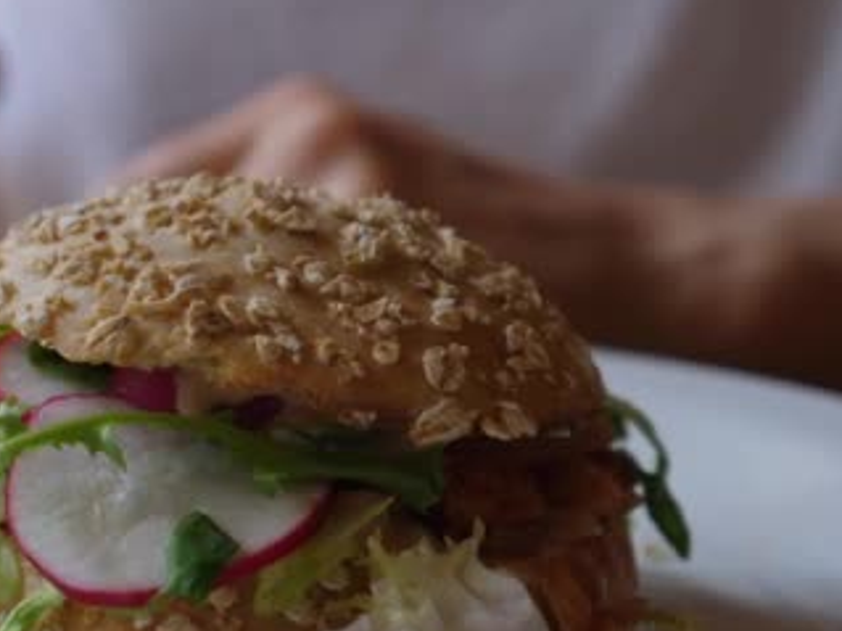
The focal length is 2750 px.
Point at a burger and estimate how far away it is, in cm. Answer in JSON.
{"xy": [254, 476], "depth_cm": 42.3}
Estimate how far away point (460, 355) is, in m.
0.426
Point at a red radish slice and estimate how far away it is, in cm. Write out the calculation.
Position in the image: (141, 508)
Endpoints: (6, 502), (320, 516)
Span in pixels = sqrt((320 - 6)**2 + (516 - 502)**2) = 314 px
True span ~ 4.9 cm
Distance from the camera = focal length * true span / span in pixels = 2750 * 4.9 / 314 = 42.9 cm
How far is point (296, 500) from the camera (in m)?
0.421
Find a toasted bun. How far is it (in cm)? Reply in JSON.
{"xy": [294, 304], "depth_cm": 42.6}
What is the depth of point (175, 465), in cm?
42.8
